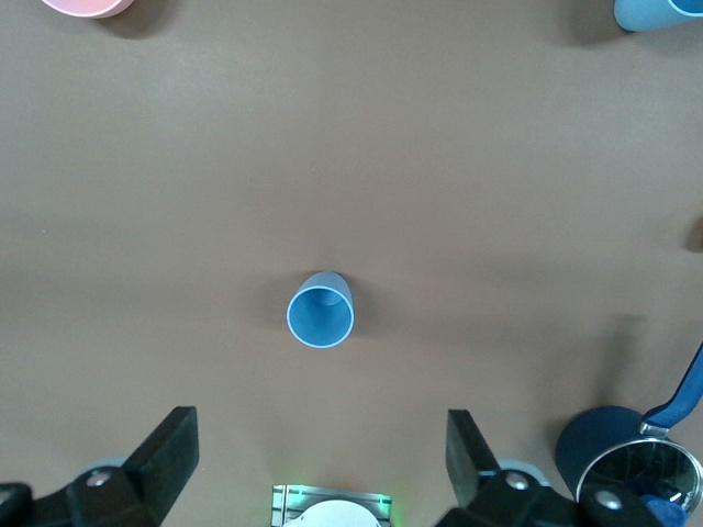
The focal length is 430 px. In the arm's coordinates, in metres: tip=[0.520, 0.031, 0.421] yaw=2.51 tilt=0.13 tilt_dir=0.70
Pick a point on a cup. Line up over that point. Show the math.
Cup: at (321, 310)
Going straight down, the gripper lands at: (352, 232)
Gap right in the picture ≈ -0.043 m
Gap up in the picture ≈ -0.103 m
Picture right, in the arm's axes = (cos(yaw), sin(yaw)) = (cos(2.51), sin(2.51)) = (-0.807, 0.590)
Picture up, in the arm's axes = (-sin(yaw), cos(yaw)) = (-0.590, -0.807)
Move = gap right × picture right + gap up × picture up = -0.043 × (-0.807, 0.590) + (-0.103) × (-0.590, -0.807) = (0.095, 0.058) m
New position = tip + move = (0.520, 0.031) + (0.095, 0.058) = (0.615, 0.089) m
Length of the move = √(0.095² + 0.058²) = 0.111 m
Lined up already (within 0.02 m)? 0.111 ≥ 0.02, so no
